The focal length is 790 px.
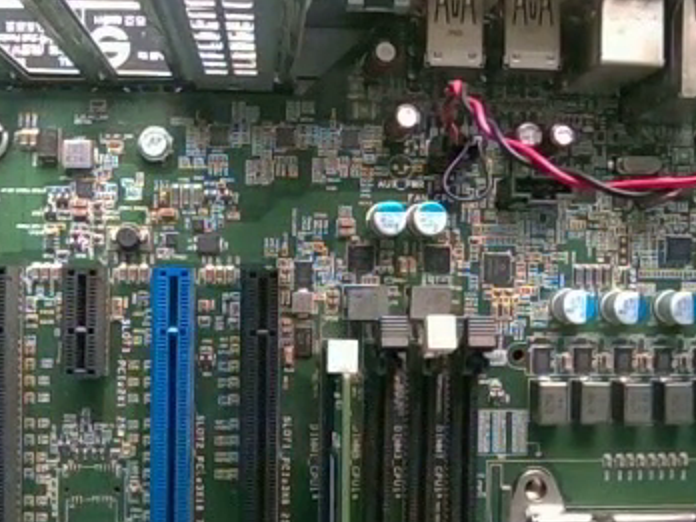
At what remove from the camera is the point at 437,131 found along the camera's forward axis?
0.647 feet

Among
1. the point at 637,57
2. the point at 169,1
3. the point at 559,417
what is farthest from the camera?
the point at 559,417

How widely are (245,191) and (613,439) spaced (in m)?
0.11

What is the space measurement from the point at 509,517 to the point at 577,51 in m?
0.11

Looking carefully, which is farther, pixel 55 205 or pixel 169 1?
pixel 55 205

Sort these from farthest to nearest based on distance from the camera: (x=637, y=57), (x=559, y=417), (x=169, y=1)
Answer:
(x=559, y=417)
(x=637, y=57)
(x=169, y=1)

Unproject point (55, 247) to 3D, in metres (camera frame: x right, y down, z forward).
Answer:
(-0.071, -0.003, 0.187)

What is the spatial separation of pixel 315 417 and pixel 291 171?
0.06 metres

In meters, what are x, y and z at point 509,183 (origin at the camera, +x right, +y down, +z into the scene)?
(0.038, -0.019, 0.191)

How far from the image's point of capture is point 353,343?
17.3cm

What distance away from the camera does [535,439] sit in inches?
7.80

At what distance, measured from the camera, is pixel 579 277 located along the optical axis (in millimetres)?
200

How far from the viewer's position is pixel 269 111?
0.19m

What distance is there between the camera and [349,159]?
0.641 ft

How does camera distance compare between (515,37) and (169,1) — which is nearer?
(169,1)

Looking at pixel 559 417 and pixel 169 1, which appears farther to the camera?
pixel 559 417

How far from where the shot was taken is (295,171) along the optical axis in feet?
0.64

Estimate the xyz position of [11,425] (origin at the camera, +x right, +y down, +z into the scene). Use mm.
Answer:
(-80, 39, 181)

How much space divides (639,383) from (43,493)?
148 mm

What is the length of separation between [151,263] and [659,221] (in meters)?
0.13

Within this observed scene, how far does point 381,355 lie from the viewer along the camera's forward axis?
0.605 feet

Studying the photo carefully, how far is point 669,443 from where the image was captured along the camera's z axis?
20.2 centimetres
